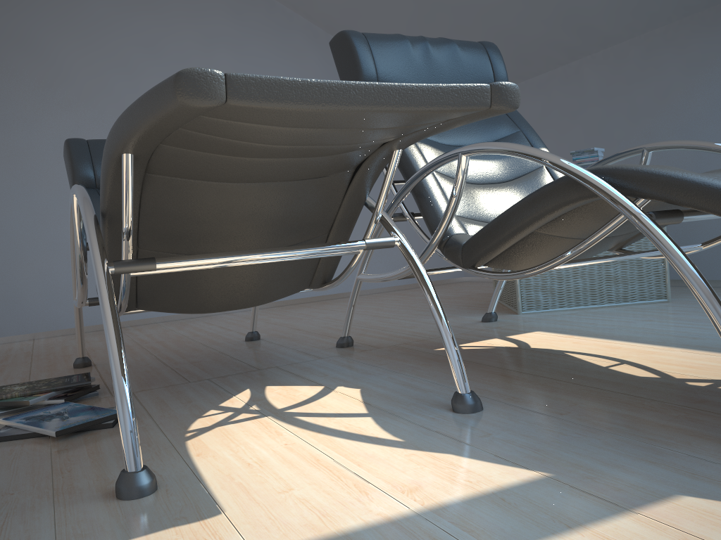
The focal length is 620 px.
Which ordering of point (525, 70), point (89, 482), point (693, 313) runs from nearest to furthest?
point (89, 482) → point (693, 313) → point (525, 70)

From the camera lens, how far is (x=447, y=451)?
123 centimetres

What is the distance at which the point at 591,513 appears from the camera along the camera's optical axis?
91cm

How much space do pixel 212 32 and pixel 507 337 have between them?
3277 millimetres

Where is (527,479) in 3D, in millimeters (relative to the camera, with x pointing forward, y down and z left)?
(1056, 355, -282)

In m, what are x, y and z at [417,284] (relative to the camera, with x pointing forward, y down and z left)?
(5.28, 0.12, -0.48)

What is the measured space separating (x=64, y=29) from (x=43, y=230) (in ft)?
4.33

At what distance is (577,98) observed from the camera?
4187mm

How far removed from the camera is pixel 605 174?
1.37 meters

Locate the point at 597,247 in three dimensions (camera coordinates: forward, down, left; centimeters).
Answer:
(193, -7, -73)

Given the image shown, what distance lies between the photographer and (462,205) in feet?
6.86

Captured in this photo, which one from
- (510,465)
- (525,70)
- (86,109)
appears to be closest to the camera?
(510,465)

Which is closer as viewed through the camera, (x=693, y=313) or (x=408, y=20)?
(x=693, y=313)

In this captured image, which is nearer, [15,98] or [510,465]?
[510,465]

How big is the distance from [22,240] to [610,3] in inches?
150

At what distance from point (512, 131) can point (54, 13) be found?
10.6 feet

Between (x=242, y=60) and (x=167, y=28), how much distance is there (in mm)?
556

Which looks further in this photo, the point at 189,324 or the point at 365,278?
the point at 189,324

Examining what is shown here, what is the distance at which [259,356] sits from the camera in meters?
2.54

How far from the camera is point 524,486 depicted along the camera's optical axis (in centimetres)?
103

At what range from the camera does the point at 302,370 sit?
2.17 m

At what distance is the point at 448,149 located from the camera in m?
2.29

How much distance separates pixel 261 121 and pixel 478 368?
120 centimetres
